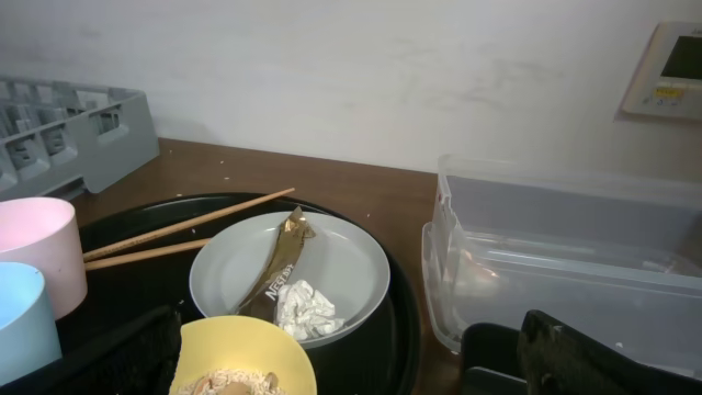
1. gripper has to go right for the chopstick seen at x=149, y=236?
No.
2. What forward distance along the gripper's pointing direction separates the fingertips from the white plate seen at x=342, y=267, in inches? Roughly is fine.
Still 9 inches.
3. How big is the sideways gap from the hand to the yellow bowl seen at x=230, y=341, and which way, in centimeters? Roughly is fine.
Best guess: 8 centimeters left.
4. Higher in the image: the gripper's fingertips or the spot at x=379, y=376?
In the image, the gripper's fingertips appear higher than the spot at x=379, y=376.
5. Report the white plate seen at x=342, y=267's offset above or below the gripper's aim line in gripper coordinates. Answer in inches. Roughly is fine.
Move the gripper 6 inches down.
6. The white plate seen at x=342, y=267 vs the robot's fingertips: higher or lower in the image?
The white plate seen at x=342, y=267 is higher in the image.
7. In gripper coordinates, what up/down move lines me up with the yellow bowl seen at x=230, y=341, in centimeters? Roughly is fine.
Move the gripper 12 centimeters down.
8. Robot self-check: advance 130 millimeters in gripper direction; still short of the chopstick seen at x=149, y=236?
Yes.
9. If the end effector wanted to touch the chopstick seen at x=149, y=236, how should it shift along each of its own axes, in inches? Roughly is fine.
The gripper should go 8 inches left, 5 inches down and 10 inches forward.
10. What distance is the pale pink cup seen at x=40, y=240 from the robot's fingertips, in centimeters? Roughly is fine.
26 centimeters away.
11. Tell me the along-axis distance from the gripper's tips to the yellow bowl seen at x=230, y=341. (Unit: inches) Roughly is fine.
Approximately 4 inches.
